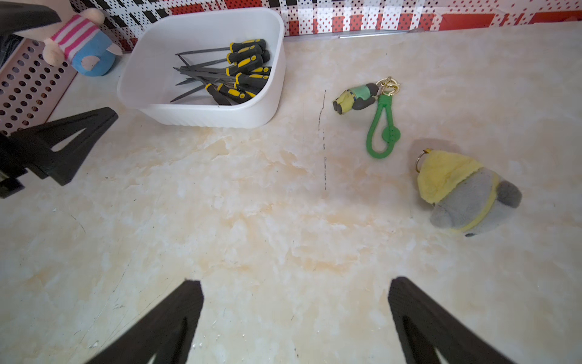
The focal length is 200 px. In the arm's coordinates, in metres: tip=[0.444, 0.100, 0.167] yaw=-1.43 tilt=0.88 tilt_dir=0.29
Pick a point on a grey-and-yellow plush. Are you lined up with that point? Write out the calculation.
Grey-and-yellow plush: pixel (466, 195)
Spot straight below the gripper: (318, 282)
Offset right in the image ≈ 0.140 m
Offset up in the image ≈ 0.070 m
Image right, in the arm's axes = (cos(yaw), sin(yaw)) = (cos(-1.43), sin(-1.43)) = (0.140, -0.990)
Image up, in the arm's axes = (-sin(yaw), cos(yaw)) = (0.990, 0.140)
Move = offset right × image right + offset up × image up = 0.140 × (0.140, -0.990) + 0.070 × (0.990, 0.140) = (0.089, -0.129) m
Target = tip + move = (0.444, 0.100) + (0.089, -0.129) = (0.533, -0.029) m
Length of the move = √(0.089² + (-0.129)²) = 0.157 m
Lined up (within 0.02 m)? 0.157 ≥ 0.02, so no
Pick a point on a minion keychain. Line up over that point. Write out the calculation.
Minion keychain: pixel (358, 97)
Spot straight below the gripper: (318, 282)
Offset right in the image ≈ 0.065 m
Offset up in the image ≈ 0.208 m
Image right, in the arm's axes = (cos(yaw), sin(yaw)) = (cos(-1.43), sin(-1.43)) = (0.140, -0.990)
Image up, in the arm's axes = (-sin(yaw), cos(yaw)) = (0.990, 0.140)
Move = offset right × image right + offset up × image up = 0.065 × (0.140, -0.990) + 0.208 × (0.990, 0.140) = (0.215, -0.035) m
Target = tip + move = (0.444, 0.100) + (0.215, -0.035) = (0.659, 0.065) m
Length of the move = √(0.215² + (-0.035)²) = 0.218 m
Lined up before the move (within 0.02 m)? 0.218 ≥ 0.02, so no
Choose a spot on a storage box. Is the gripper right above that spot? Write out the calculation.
Storage box: pixel (204, 116)
Spot straight below the gripper: (318, 282)
Offset right in the image ≈ -0.147 m
Offset up in the image ≈ 0.197 m
Image right, in the arm's axes = (cos(yaw), sin(yaw)) = (cos(-1.43), sin(-1.43)) = (0.140, -0.990)
Image up, in the arm's axes = (-sin(yaw), cos(yaw)) = (0.990, 0.140)
Move = offset right × image right + offset up × image up = -0.147 × (0.140, -0.990) + 0.197 × (0.990, 0.140) = (0.174, 0.173) m
Target = tip + move = (0.444, 0.100) + (0.174, 0.173) = (0.618, 0.273) m
Length of the move = √(0.174² + 0.173²) = 0.245 m
Lined up (within 0.02 m)? 0.245 ≥ 0.02, so no
